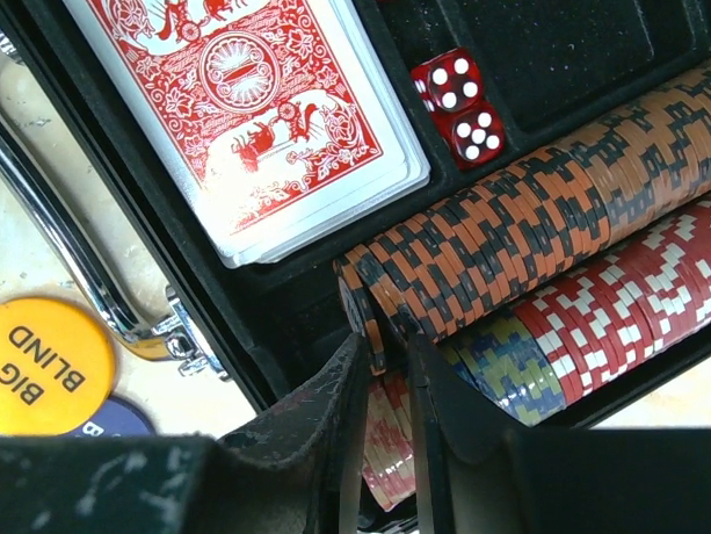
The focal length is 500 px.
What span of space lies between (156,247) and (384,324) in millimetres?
68

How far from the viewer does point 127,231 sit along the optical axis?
0.592ft

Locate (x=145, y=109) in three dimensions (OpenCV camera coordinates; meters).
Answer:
(-0.058, -0.043, 0.144)

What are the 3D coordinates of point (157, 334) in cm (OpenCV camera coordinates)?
(-5.9, 2.1, 15.7)

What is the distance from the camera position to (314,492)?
0.235ft

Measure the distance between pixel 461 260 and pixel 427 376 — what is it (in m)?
0.050

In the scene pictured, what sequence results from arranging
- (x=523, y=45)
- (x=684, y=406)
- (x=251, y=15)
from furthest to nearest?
(x=684, y=406), (x=523, y=45), (x=251, y=15)

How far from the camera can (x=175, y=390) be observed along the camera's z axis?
192 millimetres

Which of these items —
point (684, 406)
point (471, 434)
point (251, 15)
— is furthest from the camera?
point (684, 406)

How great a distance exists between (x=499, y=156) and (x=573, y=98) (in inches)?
1.68

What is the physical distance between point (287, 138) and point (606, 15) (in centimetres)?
12.3

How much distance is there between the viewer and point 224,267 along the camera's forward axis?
0.152 m

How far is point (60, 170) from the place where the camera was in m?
0.175

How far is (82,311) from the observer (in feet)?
0.597

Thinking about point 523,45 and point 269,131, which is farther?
point 523,45

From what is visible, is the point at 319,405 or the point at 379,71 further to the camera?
the point at 379,71

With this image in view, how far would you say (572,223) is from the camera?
14.4cm

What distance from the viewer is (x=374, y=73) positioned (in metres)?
0.152

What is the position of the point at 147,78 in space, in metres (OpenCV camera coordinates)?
(-0.056, -0.052, 0.143)

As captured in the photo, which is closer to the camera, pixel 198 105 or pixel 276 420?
pixel 276 420

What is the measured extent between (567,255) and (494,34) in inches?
3.22

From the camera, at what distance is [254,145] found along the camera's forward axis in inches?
5.85

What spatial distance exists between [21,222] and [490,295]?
0.512ft
